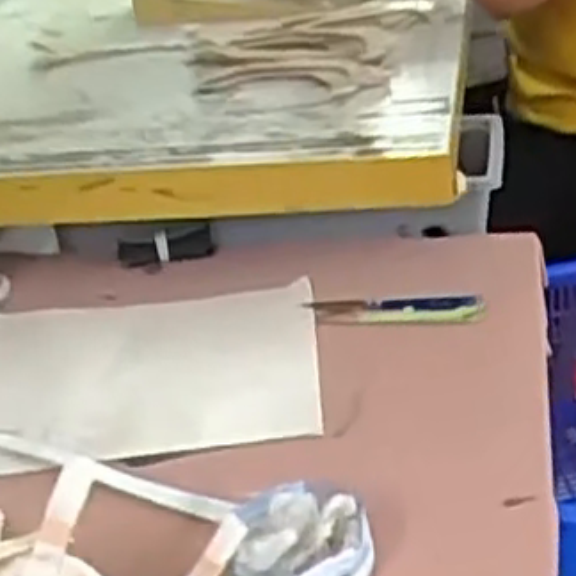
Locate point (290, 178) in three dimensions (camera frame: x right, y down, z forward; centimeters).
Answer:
(0.2, -7.5, 79.9)

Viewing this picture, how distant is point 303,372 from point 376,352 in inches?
2.54

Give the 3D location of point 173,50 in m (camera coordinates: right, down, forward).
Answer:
(-0.102, -0.213, 1.066)

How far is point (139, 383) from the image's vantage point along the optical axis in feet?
2.380

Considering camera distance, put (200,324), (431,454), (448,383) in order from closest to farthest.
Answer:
(431,454), (448,383), (200,324)

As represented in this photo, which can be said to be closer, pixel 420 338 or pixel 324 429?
pixel 324 429

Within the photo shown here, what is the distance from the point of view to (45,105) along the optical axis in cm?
98.4

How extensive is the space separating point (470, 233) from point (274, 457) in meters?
0.295

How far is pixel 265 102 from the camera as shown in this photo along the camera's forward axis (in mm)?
918

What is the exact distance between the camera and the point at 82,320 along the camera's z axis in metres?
0.821

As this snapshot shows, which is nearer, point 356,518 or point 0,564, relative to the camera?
point 0,564

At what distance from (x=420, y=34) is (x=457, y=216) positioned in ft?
0.852

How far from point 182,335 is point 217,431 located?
5.41 inches

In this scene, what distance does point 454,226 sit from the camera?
86.3 cm

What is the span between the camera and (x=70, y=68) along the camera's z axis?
1.062 metres

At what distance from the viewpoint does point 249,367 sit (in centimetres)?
71.6

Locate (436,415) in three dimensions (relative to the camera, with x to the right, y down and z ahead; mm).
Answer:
(87, 74, 662)

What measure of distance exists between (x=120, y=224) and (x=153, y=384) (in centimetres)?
18.3

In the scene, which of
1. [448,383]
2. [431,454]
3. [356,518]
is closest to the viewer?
[356,518]

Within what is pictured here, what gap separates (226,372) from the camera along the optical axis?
0.712 meters

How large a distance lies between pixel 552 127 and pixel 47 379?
0.638 metres

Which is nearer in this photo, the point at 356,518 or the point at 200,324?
the point at 356,518

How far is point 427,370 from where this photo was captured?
0.710 m
